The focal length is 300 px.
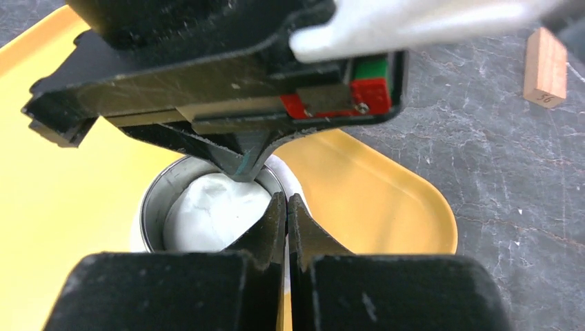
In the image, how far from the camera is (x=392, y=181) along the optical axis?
0.20 meters

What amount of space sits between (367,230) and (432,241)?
43 mm

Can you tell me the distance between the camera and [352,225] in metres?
0.19

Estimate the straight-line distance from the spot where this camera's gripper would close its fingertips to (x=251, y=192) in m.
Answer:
0.03

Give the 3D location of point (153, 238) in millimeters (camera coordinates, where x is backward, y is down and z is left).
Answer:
(-147, 36, 68)

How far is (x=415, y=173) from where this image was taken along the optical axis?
0.21m

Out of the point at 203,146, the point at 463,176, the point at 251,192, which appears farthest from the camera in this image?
the point at 463,176

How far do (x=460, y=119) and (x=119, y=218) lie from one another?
24.8cm

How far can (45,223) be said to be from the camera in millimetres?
164

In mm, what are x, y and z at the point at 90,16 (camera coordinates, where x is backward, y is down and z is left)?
(-60, -30, 41)

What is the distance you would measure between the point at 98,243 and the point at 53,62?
132mm

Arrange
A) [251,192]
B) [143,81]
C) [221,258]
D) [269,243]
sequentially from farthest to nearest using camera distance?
[251,192] > [269,243] > [143,81] > [221,258]

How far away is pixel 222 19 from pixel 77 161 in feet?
0.57

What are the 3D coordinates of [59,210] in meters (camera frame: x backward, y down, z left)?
(-0.168, 0.025, 0.131)

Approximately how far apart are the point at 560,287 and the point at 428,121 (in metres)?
0.14

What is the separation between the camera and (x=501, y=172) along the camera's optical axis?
21.8 centimetres

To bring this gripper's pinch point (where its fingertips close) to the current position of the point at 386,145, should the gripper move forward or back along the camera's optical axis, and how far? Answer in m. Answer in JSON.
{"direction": "forward", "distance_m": 0.064}

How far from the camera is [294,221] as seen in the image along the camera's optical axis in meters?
0.10

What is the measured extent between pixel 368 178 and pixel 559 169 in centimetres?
15.6

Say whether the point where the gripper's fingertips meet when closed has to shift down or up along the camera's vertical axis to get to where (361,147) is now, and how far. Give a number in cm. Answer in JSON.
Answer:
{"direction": "up", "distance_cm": 2.9}

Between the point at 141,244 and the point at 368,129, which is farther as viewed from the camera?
the point at 368,129

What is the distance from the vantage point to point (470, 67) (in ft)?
0.83

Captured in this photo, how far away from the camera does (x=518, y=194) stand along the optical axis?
0.698ft

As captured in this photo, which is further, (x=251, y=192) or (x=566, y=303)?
(x=566, y=303)

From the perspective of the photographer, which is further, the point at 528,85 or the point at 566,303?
the point at 528,85

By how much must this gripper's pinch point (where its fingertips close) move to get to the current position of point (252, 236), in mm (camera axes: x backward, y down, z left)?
(59, 4, 10)

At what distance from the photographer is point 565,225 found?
208 millimetres
